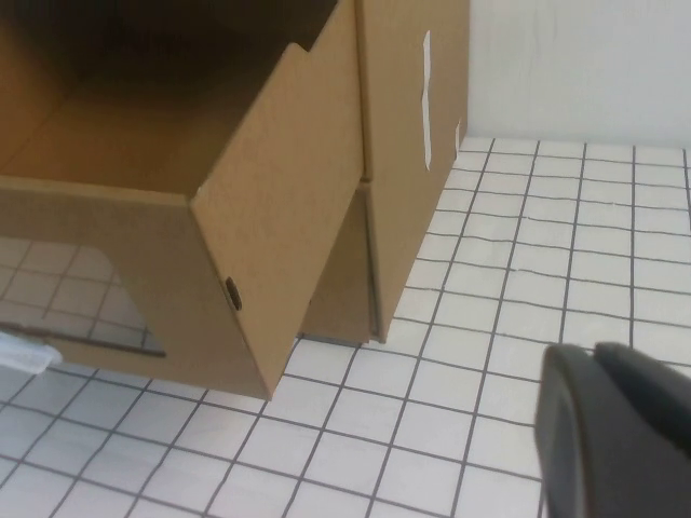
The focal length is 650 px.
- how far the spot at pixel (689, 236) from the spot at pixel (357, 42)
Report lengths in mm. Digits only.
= 368
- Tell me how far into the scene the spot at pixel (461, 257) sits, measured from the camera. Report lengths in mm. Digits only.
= 570
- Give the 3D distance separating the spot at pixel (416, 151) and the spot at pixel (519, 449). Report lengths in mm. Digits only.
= 234
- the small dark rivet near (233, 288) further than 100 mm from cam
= yes
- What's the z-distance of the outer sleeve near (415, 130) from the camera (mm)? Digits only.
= 496
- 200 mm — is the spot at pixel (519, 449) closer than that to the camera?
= no
